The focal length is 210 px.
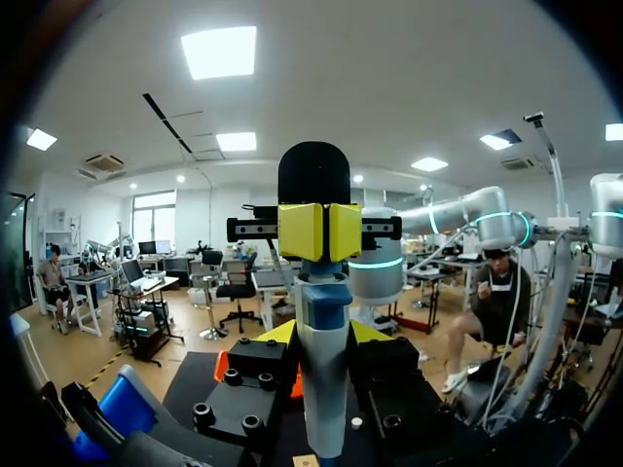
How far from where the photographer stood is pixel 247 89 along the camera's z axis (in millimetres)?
1540

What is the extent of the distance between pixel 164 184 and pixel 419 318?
585.9cm

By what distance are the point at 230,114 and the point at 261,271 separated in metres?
1.952

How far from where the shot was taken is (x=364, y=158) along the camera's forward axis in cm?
375.3

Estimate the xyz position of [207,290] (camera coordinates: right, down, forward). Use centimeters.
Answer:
(-131.1, 53.9, 208.7)

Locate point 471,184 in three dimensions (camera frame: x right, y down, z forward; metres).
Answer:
(4.566, -1.811, 4.899)

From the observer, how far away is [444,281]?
4.241 m

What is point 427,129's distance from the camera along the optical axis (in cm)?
236.4

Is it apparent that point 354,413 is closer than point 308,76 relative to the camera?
Yes

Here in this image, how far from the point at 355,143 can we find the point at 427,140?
3.955ft

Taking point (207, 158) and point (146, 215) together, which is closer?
point (207, 158)

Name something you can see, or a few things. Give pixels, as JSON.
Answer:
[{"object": "pipette", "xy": [321, 359]}]

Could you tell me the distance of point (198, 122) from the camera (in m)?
1.920

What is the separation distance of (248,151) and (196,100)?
5.535ft

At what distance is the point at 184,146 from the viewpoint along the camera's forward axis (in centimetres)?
244.2

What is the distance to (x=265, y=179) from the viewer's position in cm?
470.5

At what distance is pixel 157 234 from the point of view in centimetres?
437.8

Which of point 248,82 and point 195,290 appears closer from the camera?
point 248,82
